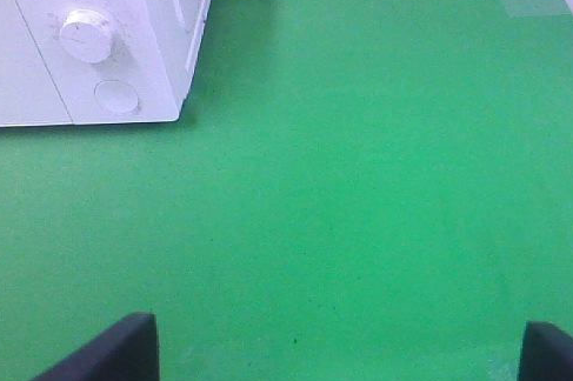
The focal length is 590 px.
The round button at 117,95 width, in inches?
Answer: ~1.3 inches
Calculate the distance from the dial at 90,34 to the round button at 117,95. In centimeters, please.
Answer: ~7.0 centimeters
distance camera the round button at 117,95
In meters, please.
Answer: ~0.494 meters
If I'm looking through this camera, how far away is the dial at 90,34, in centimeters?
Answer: ~43.3 centimeters
